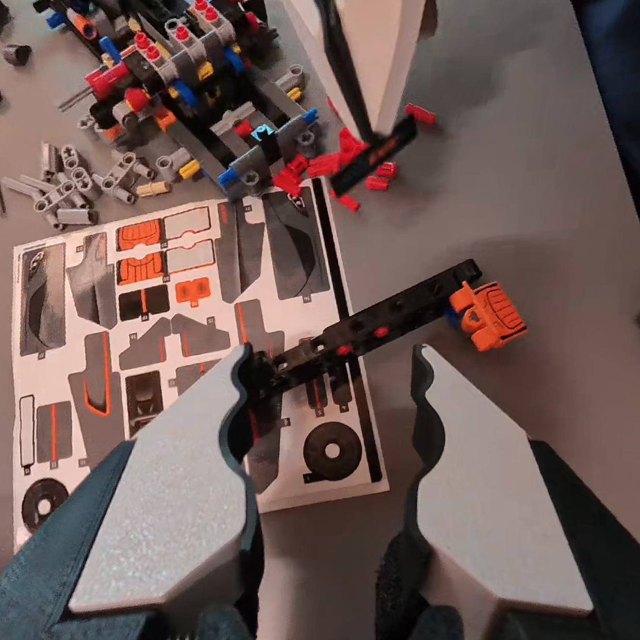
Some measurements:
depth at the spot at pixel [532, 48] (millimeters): 228
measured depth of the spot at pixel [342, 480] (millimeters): 159
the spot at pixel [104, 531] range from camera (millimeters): 67
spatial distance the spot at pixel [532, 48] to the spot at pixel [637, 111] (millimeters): 64
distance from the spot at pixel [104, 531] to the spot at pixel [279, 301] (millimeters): 135
